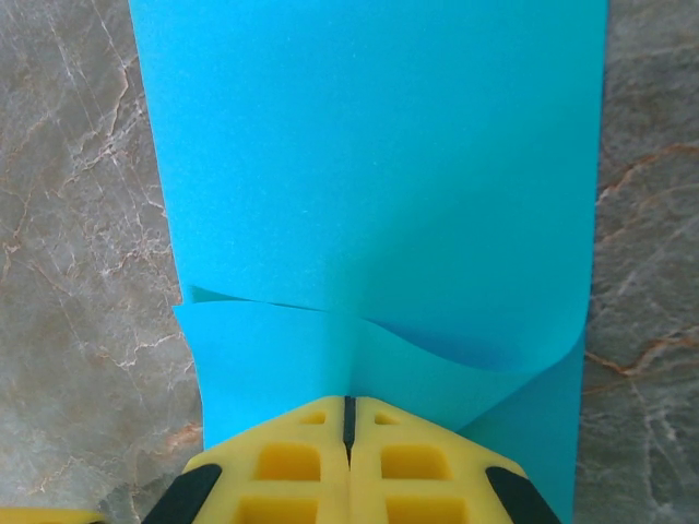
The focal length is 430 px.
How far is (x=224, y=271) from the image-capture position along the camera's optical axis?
0.338 feet

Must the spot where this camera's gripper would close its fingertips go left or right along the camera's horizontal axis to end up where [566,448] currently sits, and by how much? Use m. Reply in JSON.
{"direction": "right", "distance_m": 0.036}

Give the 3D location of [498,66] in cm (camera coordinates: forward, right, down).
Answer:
(6.4, 2.2, -2.9)

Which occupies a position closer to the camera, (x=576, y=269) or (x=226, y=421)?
(x=576, y=269)

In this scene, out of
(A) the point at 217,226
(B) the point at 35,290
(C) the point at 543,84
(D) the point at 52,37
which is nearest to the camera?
(C) the point at 543,84

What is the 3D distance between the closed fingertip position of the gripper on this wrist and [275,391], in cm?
2.2

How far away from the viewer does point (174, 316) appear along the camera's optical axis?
0.396 ft

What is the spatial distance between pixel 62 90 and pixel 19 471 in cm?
20.1

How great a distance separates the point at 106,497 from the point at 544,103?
0.678 ft

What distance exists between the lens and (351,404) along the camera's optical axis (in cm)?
8.6

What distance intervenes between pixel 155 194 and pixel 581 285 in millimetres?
102

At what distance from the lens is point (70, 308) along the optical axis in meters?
0.151

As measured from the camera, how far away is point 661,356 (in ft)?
0.207

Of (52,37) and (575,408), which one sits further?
(52,37)

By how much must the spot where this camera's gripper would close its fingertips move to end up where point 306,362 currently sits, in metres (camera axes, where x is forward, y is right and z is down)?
(0.003, -0.011, -0.012)

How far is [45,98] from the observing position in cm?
12.9

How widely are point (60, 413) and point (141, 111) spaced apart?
13.9cm

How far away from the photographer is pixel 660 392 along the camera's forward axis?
6.4 cm

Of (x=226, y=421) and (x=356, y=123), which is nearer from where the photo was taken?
(x=356, y=123)

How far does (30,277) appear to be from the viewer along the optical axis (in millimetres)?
161

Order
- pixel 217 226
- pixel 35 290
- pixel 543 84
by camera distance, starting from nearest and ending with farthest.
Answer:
pixel 543 84 → pixel 217 226 → pixel 35 290

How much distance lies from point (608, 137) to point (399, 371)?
0.054 m

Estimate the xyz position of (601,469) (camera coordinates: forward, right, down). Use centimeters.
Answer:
(7.1, 4.2, 3.6)

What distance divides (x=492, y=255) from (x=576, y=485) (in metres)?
0.043

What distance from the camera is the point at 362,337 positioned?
0.088m

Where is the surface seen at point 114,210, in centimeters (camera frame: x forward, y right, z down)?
(12.4, -7.0, -1.4)

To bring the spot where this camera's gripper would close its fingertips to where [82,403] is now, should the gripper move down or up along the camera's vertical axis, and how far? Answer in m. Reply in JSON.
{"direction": "down", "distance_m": 0.021}
